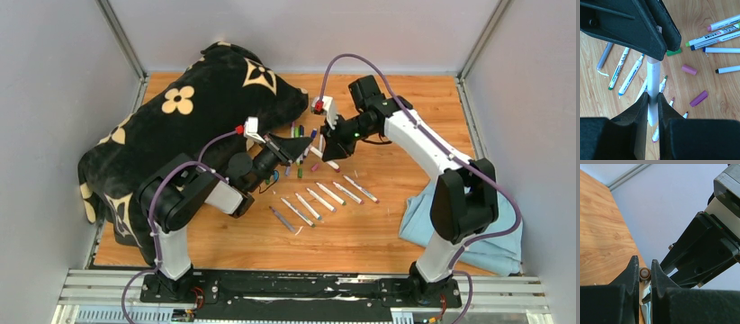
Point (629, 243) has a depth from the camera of 0.631 m.
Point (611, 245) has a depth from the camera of 0.468 m.
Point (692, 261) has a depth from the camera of 0.196 m.
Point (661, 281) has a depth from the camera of 0.087 m.
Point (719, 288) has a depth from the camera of 0.701 m.
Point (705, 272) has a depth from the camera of 0.175 m.
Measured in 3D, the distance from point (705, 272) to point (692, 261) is 0.025 m.
